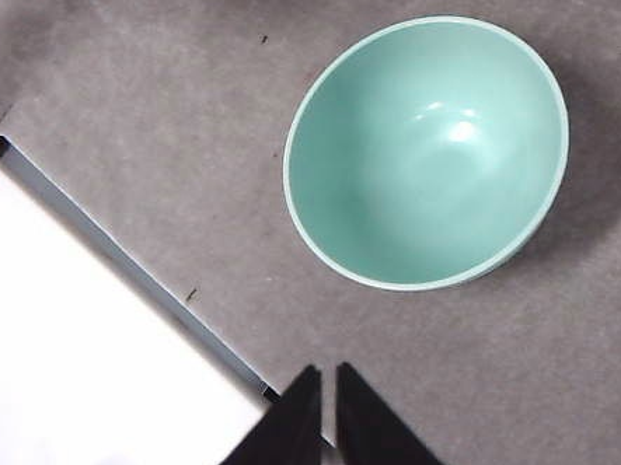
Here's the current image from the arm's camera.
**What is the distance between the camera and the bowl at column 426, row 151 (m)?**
0.310 m

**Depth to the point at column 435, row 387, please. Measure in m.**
0.282 m

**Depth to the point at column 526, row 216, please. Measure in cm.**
25.9 cm

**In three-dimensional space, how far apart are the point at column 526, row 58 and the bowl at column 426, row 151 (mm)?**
74 mm

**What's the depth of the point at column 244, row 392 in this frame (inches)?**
12.5 in

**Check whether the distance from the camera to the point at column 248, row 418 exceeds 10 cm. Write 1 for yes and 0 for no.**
1

